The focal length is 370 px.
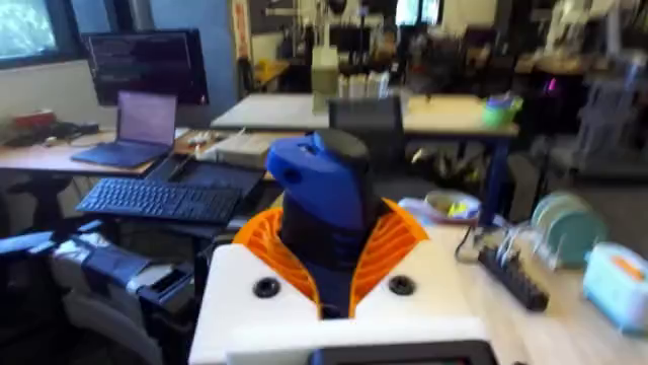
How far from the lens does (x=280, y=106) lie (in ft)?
7.510

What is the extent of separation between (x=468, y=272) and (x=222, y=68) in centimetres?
230.3

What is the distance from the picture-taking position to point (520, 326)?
0.618 metres

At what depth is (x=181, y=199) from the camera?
904 mm

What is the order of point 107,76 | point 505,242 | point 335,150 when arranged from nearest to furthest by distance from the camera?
point 335,150, point 505,242, point 107,76

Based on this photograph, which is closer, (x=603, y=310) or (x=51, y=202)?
(x=603, y=310)

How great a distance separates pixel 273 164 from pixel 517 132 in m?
2.028

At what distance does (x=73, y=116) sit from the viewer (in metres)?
1.808

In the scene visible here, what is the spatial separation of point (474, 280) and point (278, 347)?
712 mm

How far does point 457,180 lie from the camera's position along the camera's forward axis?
91.46 inches

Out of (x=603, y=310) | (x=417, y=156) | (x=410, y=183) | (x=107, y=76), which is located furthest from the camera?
(x=417, y=156)

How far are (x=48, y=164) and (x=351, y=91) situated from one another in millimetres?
1502

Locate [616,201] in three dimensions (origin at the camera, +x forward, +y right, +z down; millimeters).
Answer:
(2553, 1986, 166)

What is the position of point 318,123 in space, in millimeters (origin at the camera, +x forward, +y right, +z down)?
(2010, -56, -294)

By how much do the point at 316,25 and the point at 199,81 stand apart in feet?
7.984

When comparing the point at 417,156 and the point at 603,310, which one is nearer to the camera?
the point at 603,310

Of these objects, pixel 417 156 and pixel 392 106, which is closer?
pixel 392 106

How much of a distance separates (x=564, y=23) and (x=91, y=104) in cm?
397.1

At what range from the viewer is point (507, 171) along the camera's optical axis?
214.0 cm

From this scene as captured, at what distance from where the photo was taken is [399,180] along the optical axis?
76.87 inches

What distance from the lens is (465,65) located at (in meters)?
3.957

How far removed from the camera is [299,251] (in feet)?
0.486

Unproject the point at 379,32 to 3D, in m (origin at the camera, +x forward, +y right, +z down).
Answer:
(3.932, 0.536, -1.534)
